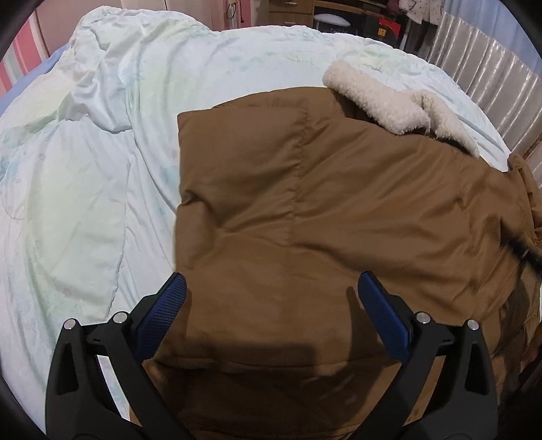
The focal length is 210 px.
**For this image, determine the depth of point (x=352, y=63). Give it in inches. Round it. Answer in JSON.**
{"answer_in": 13}

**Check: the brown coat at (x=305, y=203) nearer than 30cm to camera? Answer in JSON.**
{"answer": true}

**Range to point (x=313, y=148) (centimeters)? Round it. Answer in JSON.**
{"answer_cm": 16}

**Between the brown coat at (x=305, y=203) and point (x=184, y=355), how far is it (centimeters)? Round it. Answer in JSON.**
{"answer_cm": 14}

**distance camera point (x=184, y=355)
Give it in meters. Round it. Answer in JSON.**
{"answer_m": 0.11}

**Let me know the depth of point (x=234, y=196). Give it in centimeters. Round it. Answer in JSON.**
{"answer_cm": 15}

